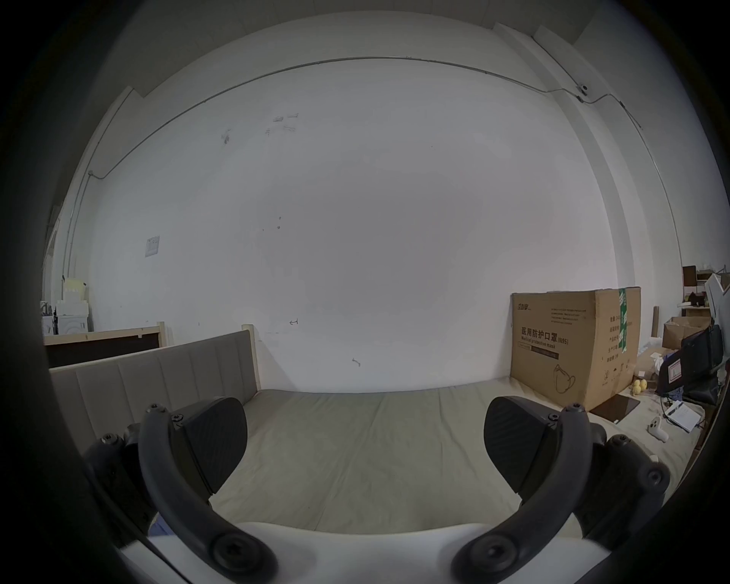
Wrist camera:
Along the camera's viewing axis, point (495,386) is 37.3 inches out.
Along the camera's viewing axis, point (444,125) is 44.3 inches out.
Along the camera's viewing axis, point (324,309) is 44.4 inches out.
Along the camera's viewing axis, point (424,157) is 44.4 inches out.
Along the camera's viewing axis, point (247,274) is 45.3 inches out.
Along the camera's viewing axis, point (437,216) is 44.0 inches out.
